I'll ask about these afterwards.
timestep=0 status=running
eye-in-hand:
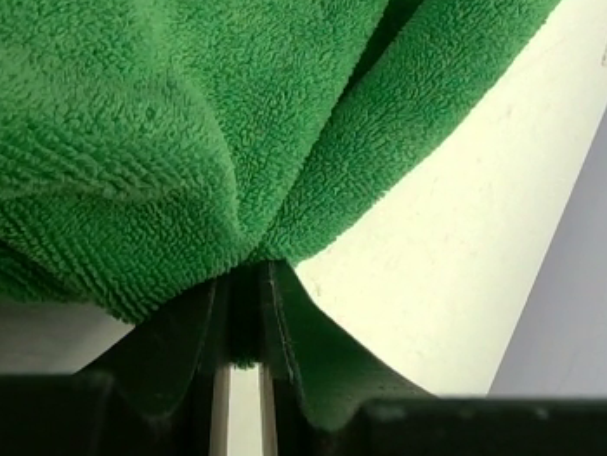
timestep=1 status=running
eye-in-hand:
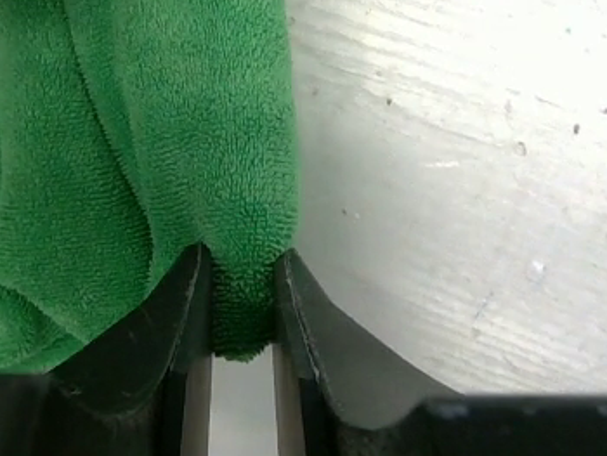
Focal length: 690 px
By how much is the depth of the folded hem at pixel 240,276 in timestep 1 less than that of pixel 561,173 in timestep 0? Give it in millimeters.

370

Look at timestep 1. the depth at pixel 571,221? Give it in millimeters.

176

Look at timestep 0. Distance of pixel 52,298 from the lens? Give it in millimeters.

110

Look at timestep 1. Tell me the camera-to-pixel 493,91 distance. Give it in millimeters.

172

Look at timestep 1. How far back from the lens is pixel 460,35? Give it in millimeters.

170

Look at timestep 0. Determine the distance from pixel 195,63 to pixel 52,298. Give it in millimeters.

48

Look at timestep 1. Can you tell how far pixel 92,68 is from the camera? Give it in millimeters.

156

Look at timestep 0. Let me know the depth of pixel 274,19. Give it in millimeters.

135

